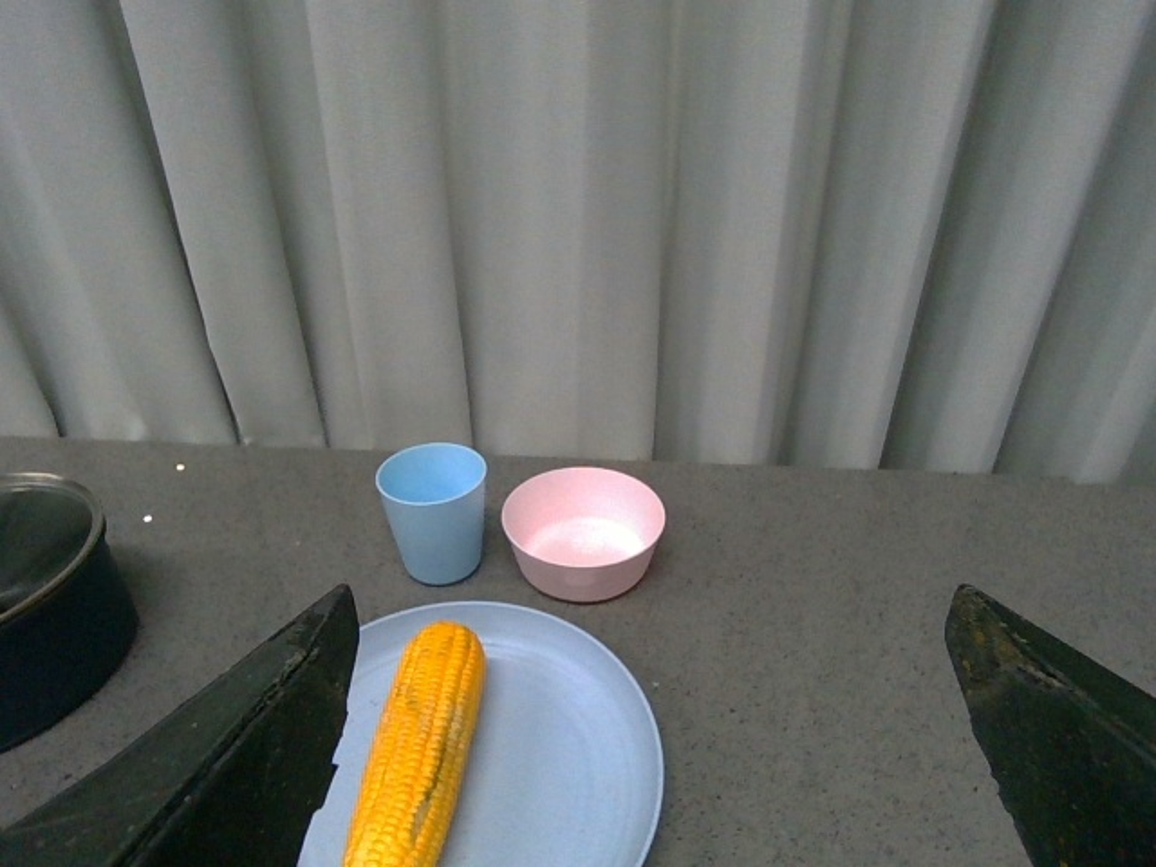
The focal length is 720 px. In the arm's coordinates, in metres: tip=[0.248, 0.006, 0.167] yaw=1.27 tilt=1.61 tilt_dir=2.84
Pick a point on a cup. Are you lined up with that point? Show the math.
Cup: pixel (432, 512)
Going straight down, the gripper lands: below the picture
Gap right in the picture ≈ -0.109 m
Gap up in the picture ≈ 0.329 m
Picture right, in the arm's axes = (cos(yaw), sin(yaw)) = (cos(1.27), sin(1.27)) = (0.296, 0.955)
Picture up, in the arm's axes = (-sin(yaw), cos(yaw)) = (-0.955, 0.296)
Move = gap right × picture right + gap up × picture up = -0.109 × (0.296, 0.955) + 0.329 × (-0.955, 0.296) = (-0.346, -0.007) m
Goal = tip + move = (0.248, 0.006) + (-0.346, -0.007) = (-0.098, -0.001) m
Length of the move = √((-0.346)² + (-0.007)²) = 0.346 m
Lined up (within 0.02 m)? 0.346 ≥ 0.02, so no
